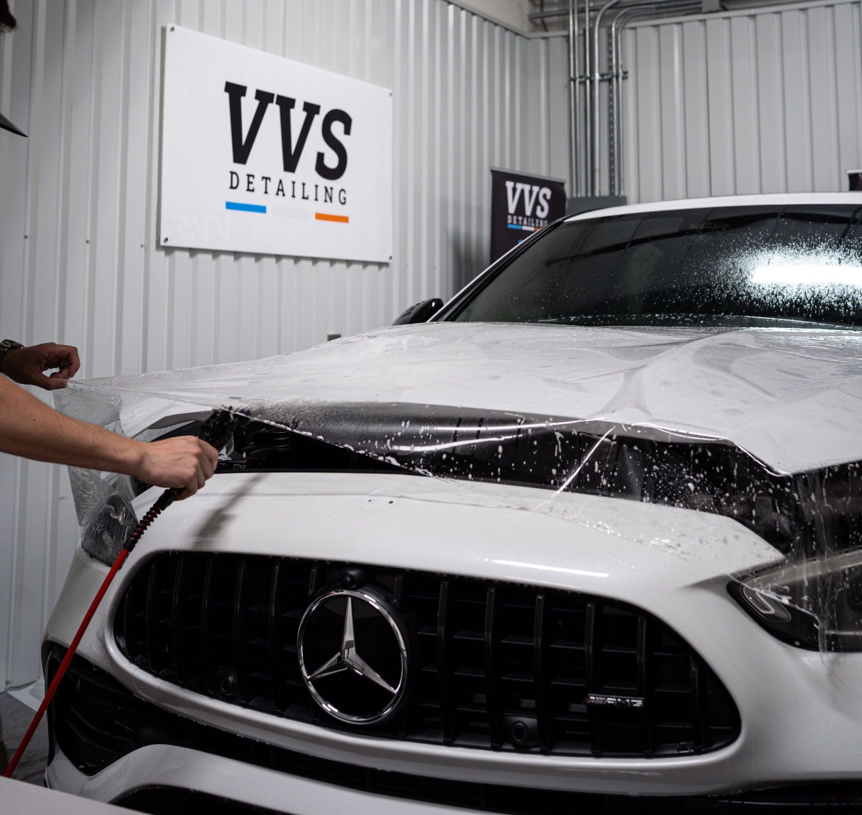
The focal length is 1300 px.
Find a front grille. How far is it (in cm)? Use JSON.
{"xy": [452, 665], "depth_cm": 212.6}
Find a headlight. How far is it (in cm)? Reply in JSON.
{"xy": [108, 530], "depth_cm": 260.1}
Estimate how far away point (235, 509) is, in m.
2.346
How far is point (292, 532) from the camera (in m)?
2.230
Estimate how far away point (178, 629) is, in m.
2.373
